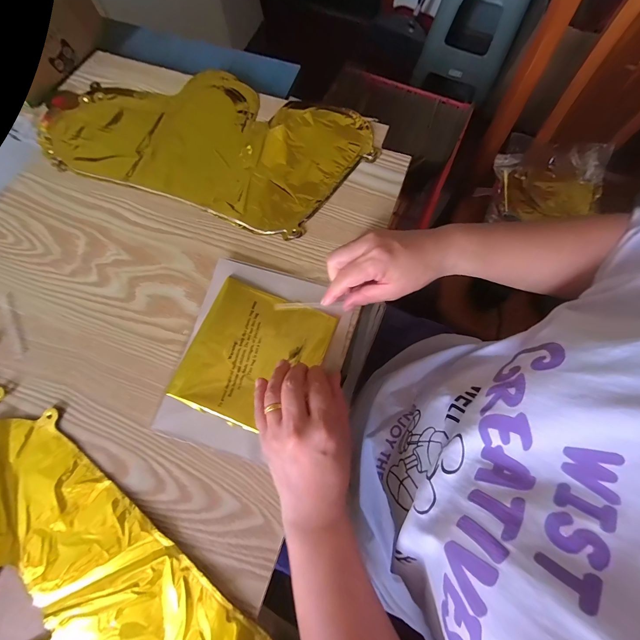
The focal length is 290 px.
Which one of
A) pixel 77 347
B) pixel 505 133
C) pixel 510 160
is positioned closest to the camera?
pixel 77 347

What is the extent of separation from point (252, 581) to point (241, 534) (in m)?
0.038

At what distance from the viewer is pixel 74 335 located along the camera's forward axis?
32.9cm

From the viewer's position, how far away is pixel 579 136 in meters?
0.832

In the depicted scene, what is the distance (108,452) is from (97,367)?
0.291 feet

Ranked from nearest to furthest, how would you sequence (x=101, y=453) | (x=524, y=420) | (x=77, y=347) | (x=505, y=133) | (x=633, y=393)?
(x=633, y=393) < (x=524, y=420) < (x=101, y=453) < (x=77, y=347) < (x=505, y=133)

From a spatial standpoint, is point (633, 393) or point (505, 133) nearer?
point (633, 393)

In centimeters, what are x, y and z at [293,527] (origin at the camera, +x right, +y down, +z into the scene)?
(-2.1, 16.4, 23.5)

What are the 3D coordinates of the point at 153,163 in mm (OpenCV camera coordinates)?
(-219, -206, 385)

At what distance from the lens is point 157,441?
295 millimetres

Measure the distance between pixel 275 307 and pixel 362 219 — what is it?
155mm

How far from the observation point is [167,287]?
342 mm

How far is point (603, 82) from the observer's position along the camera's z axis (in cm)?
68.8

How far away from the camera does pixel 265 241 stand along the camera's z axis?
35.7 centimetres

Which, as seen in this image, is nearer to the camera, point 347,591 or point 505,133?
point 347,591

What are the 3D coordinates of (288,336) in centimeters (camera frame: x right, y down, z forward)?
(-3.4, 1.7, 31.5)

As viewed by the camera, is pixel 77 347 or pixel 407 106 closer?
pixel 77 347

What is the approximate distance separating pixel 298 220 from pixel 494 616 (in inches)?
14.10

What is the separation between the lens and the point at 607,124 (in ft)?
2.571

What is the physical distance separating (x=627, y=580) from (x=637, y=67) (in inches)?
34.34

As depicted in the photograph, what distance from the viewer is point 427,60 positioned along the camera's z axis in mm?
1437

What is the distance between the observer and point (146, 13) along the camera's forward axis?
1.118 meters

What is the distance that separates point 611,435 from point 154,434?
0.352 m
